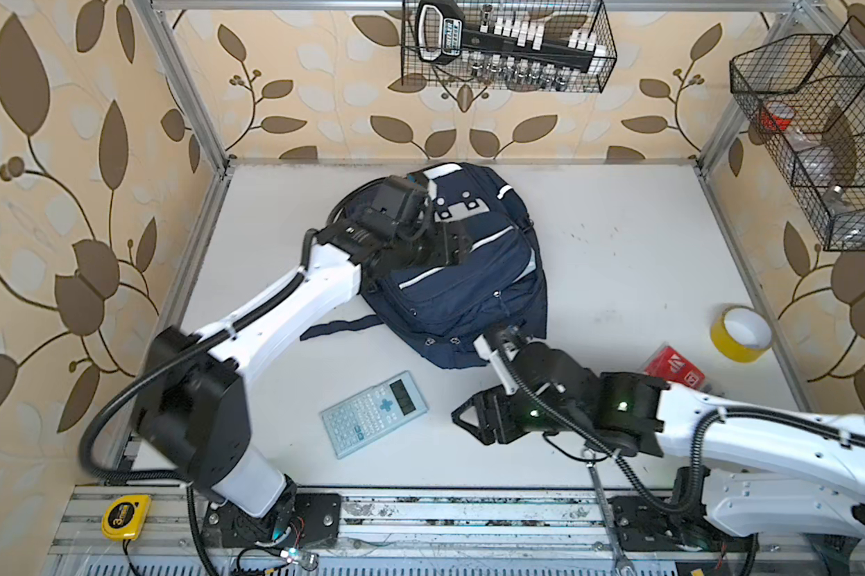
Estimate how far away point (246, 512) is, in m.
0.61
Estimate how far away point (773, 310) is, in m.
1.03
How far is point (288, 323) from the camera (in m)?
0.51
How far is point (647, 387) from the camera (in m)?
0.56
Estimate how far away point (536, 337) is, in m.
0.94
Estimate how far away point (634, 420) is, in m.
0.54
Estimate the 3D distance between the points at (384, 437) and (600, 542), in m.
0.35
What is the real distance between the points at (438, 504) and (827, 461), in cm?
52.5
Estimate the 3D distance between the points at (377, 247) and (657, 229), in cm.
75.1
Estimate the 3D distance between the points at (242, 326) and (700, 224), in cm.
101.0
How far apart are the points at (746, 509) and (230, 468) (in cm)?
56.5
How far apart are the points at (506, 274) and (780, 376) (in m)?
0.52
